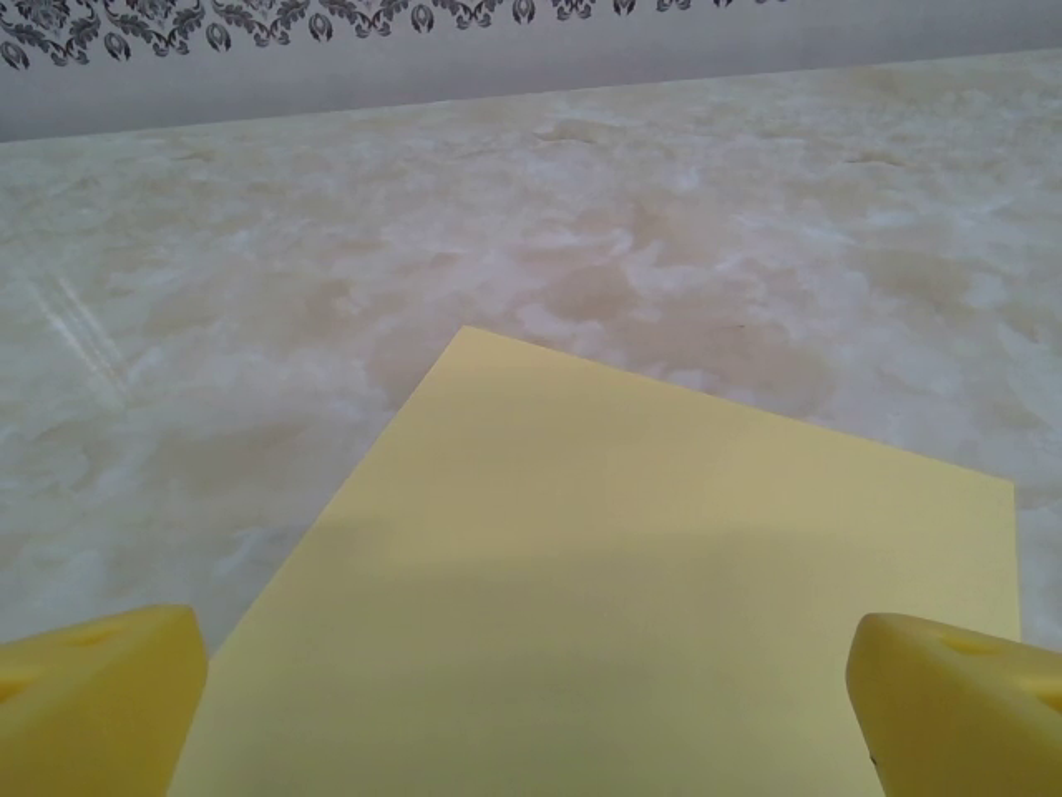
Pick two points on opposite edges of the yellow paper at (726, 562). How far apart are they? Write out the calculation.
Actual size ≈ 20.4 cm
Opposite edges: (287, 562), (1014, 562)
Size in pixels = 1014 − 287 = 727 px
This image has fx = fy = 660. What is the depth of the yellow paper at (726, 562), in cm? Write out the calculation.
Distance = focal length × actual size ÷ size in pixels = 660 × 20.4 ÷ 727 = 18.5 cm
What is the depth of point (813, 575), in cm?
17.9
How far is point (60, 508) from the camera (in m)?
0.208
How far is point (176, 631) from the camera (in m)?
0.088
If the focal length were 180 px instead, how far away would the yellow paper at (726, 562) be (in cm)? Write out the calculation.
Distance = focal length × actual size ÷ size in pixels = 180 × 20.4 ÷ 727 = 5.1 cm
